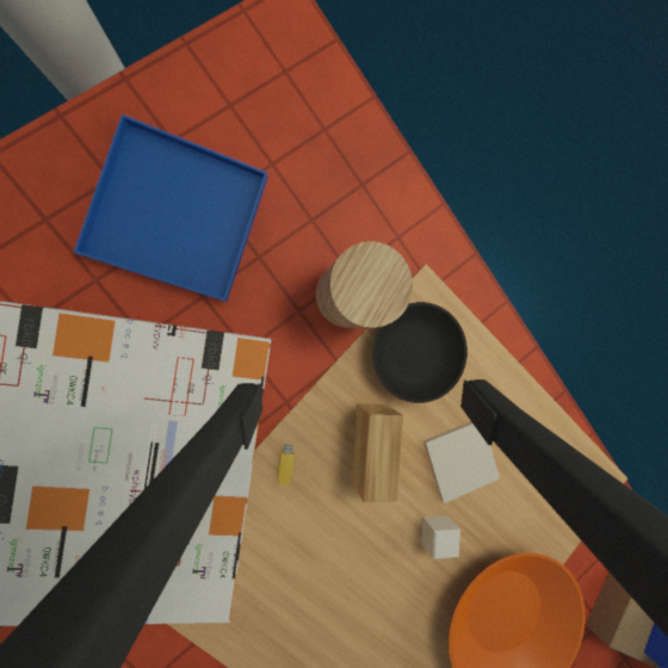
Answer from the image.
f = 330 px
In this image, the depth of the tile @ (461,462) is roughly 32 centimetres.
Seen from the camera, the cube @ (440,537) lies at a depth of 30 centimetres.
From the viewpoint of this photo, the cylinder @ (365,286) is 23 centimetres away.
The range from the camera to the block @ (377,452) is 27 centimetres.
